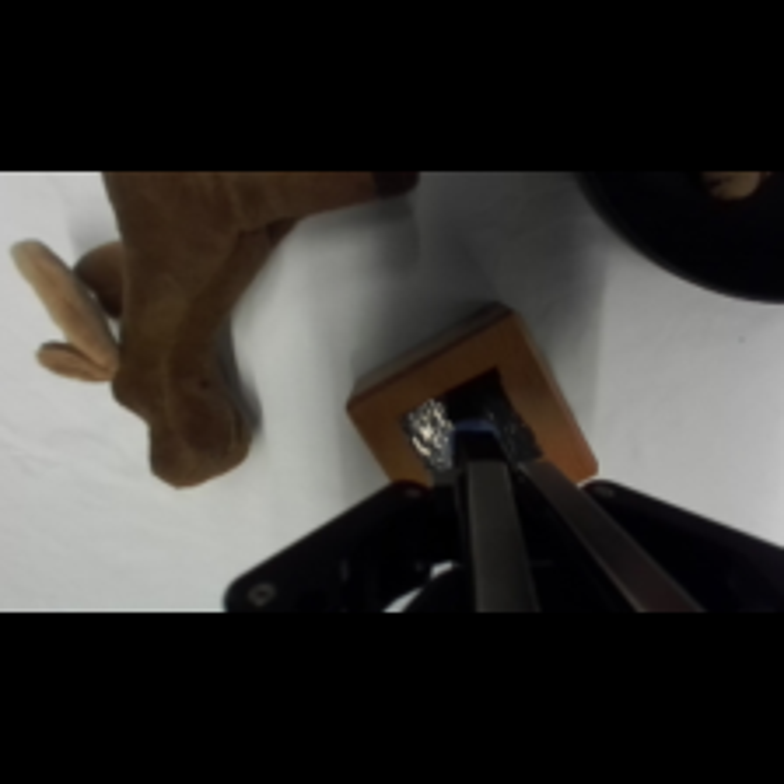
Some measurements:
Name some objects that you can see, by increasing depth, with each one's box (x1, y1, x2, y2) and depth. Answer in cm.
1. brown moose plush toy: [14, 172, 416, 486]; 17.7 cm
2. black bowl: [581, 172, 784, 304]; 18.3 cm
3. brown wooden box: [350, 304, 598, 483]; 18.4 cm

